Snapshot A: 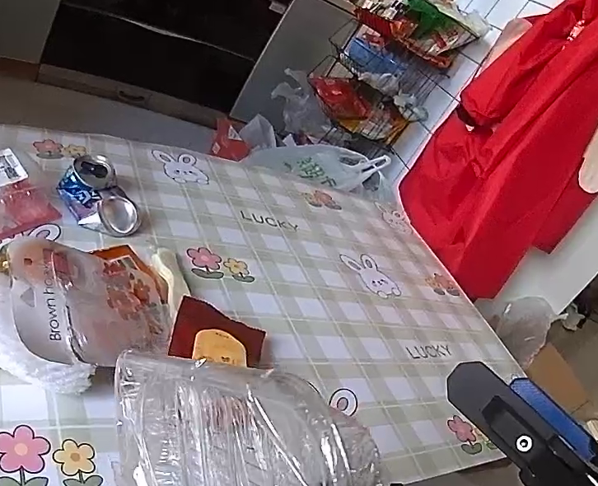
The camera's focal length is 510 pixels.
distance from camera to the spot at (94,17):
1.89 metres
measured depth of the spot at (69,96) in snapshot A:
1.97 metres
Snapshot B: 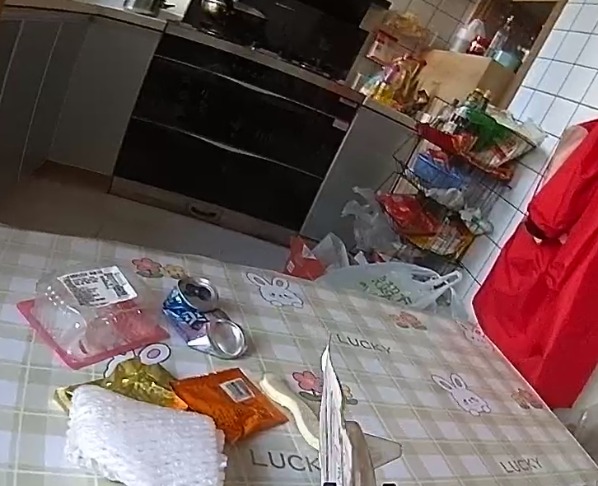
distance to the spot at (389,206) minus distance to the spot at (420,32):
-0.64 metres
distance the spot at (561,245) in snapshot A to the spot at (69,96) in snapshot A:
1.94 metres
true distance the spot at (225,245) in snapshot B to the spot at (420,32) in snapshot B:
1.54 metres
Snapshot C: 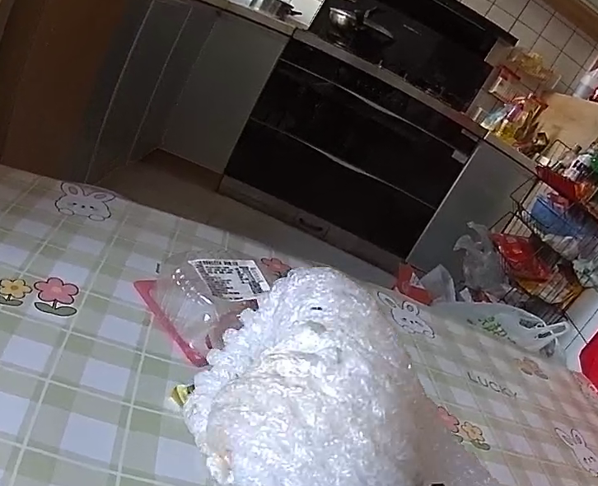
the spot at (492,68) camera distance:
2.42 metres
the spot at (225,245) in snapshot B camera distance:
2.20 metres
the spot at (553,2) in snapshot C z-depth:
2.26 metres
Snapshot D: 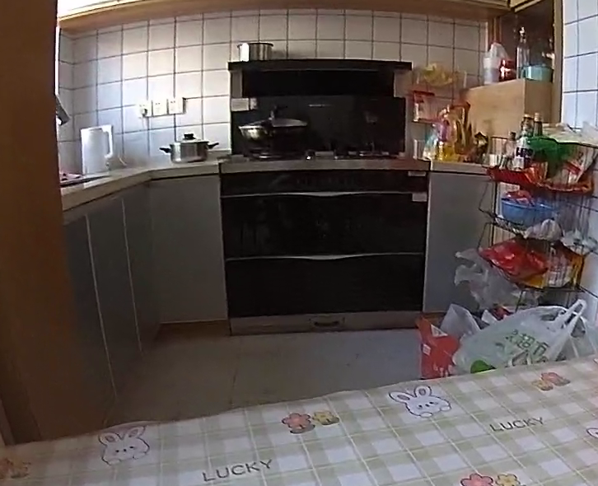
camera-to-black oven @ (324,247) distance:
2.31 metres
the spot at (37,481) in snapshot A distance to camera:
0.28 metres
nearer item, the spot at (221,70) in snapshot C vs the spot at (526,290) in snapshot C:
the spot at (526,290) in snapshot C
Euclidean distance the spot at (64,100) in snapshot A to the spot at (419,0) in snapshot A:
1.42 metres
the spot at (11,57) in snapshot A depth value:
1.87 metres
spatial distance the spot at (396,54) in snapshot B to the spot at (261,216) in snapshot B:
1.15 metres
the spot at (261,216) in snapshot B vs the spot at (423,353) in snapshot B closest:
the spot at (423,353) in snapshot B
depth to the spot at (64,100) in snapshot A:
1.93 metres
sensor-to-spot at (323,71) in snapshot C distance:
2.07 metres
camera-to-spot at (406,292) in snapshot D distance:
2.37 metres
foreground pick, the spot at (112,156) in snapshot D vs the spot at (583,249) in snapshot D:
the spot at (583,249) in snapshot D
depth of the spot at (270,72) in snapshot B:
2.13 metres
